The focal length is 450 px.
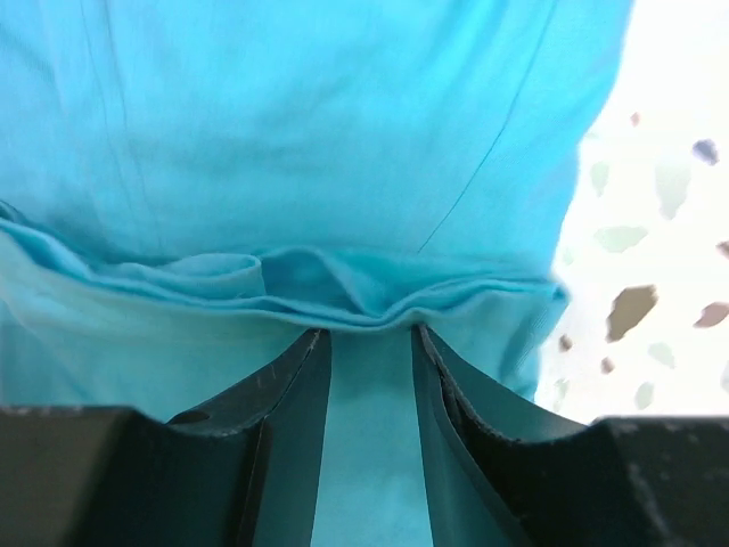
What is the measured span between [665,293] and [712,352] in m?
0.03

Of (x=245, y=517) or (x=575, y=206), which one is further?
(x=575, y=206)

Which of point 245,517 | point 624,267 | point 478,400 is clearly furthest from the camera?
point 624,267

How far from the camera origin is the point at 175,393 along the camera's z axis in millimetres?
166

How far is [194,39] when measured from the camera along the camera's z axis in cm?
15.1

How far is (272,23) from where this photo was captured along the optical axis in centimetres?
15.0

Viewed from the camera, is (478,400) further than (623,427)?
Yes

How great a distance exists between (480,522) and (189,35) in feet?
0.54

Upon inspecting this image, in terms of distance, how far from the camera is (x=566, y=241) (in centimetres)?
16.8

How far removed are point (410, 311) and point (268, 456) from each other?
0.316 ft

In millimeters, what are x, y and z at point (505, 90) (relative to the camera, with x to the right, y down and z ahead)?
(45, -66, 154)

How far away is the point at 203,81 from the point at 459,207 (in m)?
0.10

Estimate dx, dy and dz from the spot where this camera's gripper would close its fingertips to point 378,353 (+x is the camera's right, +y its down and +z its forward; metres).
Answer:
(0.003, 0.010, 0.020)

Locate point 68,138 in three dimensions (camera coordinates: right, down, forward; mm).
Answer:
(-109, -51, 159)

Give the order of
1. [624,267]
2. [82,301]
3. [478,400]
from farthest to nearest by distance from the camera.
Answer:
[624,267]
[82,301]
[478,400]

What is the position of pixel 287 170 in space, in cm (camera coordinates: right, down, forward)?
(-3.0, -3.9, 15.9)

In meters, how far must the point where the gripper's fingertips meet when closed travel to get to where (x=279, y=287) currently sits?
0.04

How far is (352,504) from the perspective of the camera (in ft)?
0.58

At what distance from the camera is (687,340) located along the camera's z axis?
174 mm

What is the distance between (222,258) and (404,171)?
7.1 cm

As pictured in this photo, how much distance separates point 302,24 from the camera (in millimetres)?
150

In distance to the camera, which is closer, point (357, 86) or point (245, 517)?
point (245, 517)

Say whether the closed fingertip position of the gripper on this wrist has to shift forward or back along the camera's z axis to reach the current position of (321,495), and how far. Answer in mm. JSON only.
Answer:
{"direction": "forward", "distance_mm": 28}

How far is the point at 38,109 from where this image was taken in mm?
159

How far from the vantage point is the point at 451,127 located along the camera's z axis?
0.512 ft

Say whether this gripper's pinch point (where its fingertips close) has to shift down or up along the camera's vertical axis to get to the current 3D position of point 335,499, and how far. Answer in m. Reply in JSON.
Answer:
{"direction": "down", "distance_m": 0.069}

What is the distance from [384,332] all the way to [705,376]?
0.13 m
